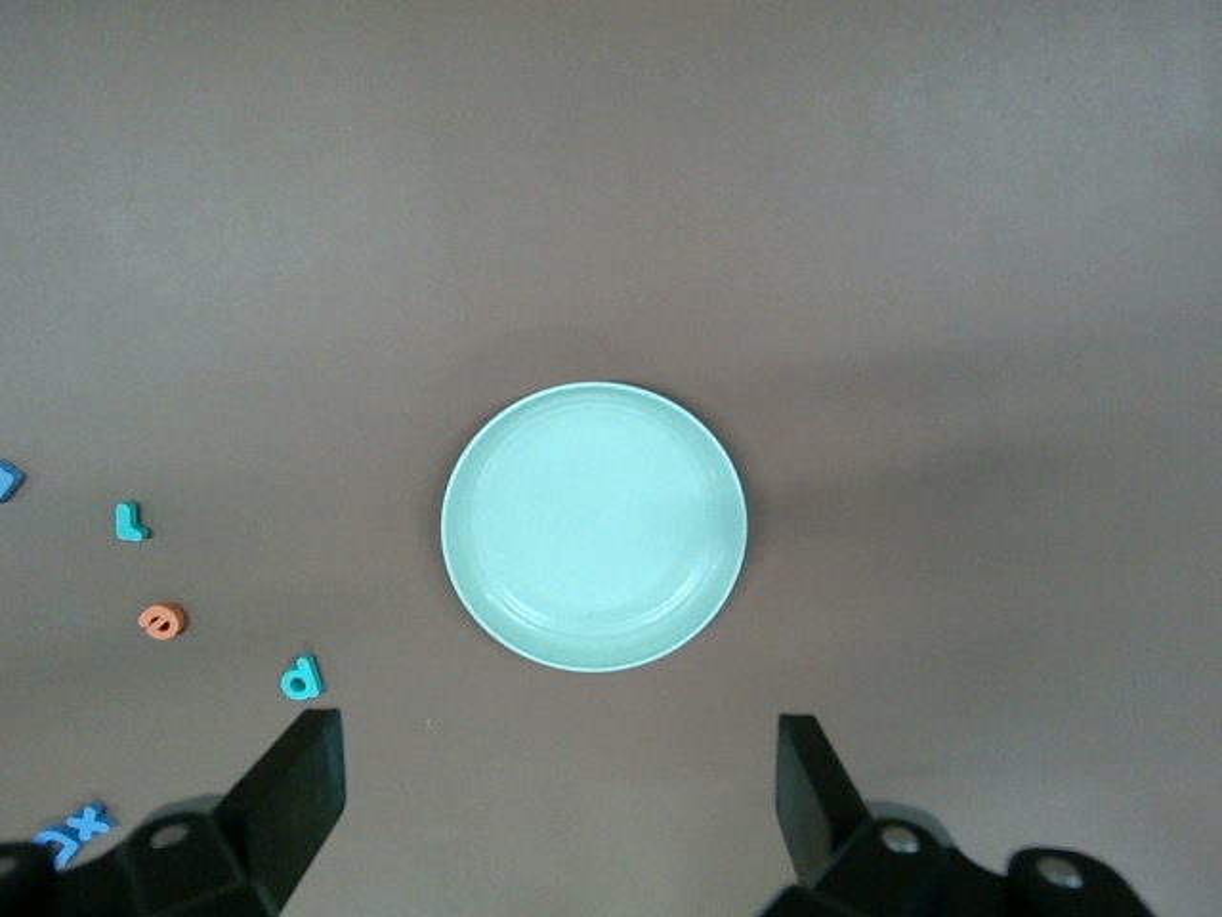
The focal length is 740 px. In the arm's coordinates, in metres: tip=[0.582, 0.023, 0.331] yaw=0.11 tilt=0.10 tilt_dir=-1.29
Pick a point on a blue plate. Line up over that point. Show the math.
Blue plate: at (596, 507)
Going straight down, the gripper lands at: (584, 444)
Offset right in the image ≈ 0.007 m
Offset up in the image ≈ -0.043 m
Image right, in the arm's axes = (cos(yaw), sin(yaw)) = (cos(0.11), sin(0.11)) = (0.994, 0.110)
Image up, in the arm's axes = (-sin(yaw), cos(yaw)) = (-0.110, 0.994)
Move = offset right · image right + offset up · image up = 0.007 · (0.994, 0.110) + (-0.043) · (-0.110, 0.994) = (0.012, -0.042) m
Target = tip + move = (0.582, 0.023) + (0.012, -0.042) = (0.594, -0.019) m
Length of the move = √(0.012² + (-0.042)²) = 0.044 m
Lined up before moving (within 0.02 m)? 0.044 ≥ 0.02, so no
